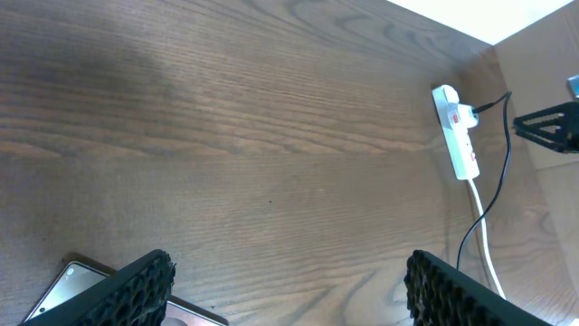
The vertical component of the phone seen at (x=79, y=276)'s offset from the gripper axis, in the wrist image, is 11.9 cm down.
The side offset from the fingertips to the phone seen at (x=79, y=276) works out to 17.6 cm to the left.
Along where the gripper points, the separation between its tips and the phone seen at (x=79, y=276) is 10.4 cm.
